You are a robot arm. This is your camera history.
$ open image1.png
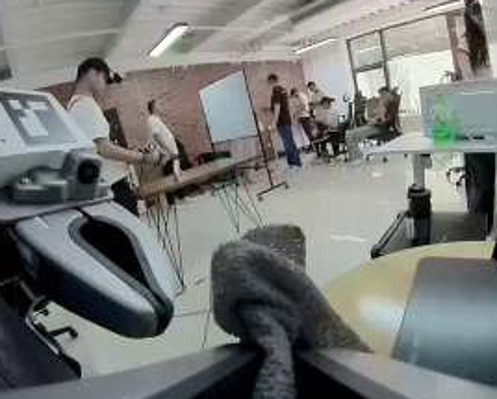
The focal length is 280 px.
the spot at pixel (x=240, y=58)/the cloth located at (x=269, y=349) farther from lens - The spot at pixel (x=240, y=58).
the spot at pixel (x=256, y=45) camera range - 4.48 meters.
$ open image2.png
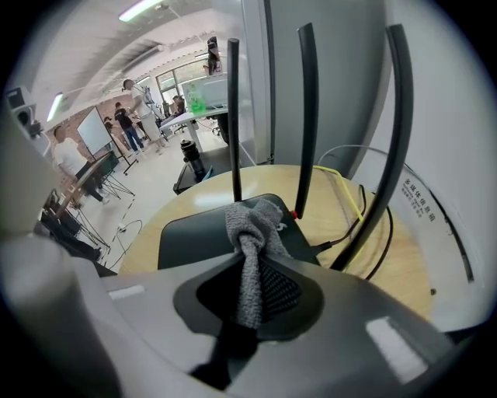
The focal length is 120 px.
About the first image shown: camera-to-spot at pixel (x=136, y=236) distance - 0.17 meters.
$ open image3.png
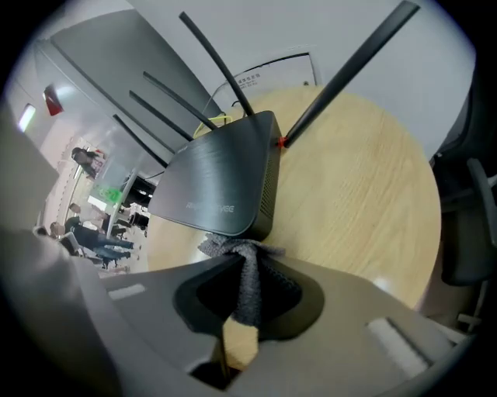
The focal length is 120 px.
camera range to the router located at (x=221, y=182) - 0.12 meters.
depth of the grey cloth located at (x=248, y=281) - 0.09 meters.
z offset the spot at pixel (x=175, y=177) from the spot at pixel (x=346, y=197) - 0.09 meters.
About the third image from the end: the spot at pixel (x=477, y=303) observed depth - 0.26 meters.
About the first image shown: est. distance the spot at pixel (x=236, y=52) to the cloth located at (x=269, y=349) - 5.34 meters.
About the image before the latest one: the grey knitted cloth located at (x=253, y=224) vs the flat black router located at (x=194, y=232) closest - The grey knitted cloth.
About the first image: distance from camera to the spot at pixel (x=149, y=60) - 4.37 meters.
